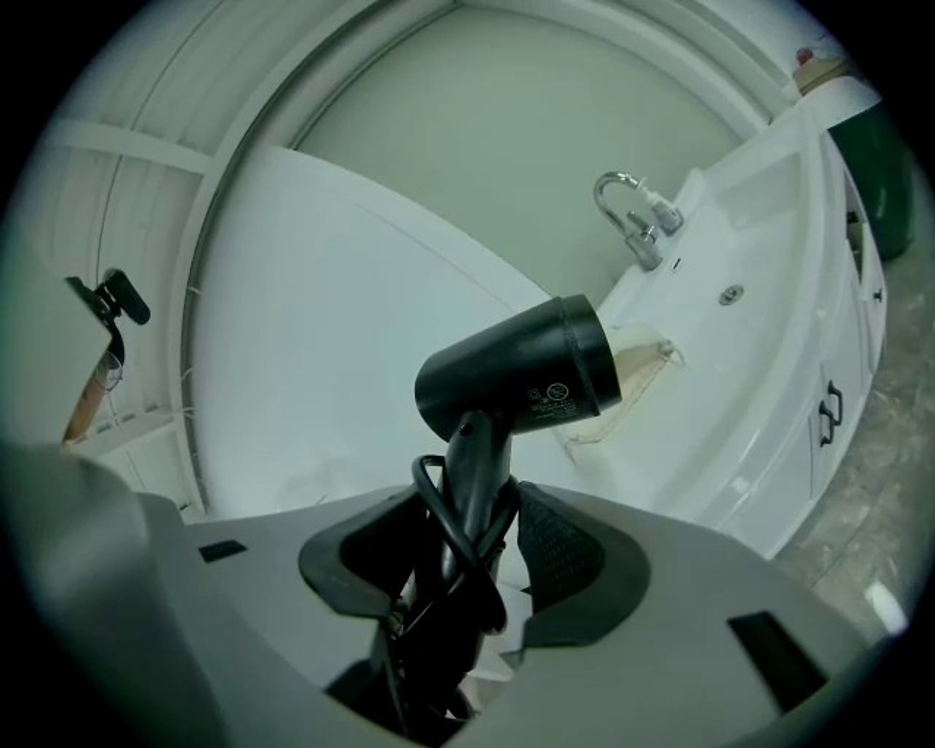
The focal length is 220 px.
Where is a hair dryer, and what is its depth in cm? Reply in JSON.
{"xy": [519, 382], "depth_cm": 10.9}
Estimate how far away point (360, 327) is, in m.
0.676
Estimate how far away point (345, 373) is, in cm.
72.4
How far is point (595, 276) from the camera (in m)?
0.658
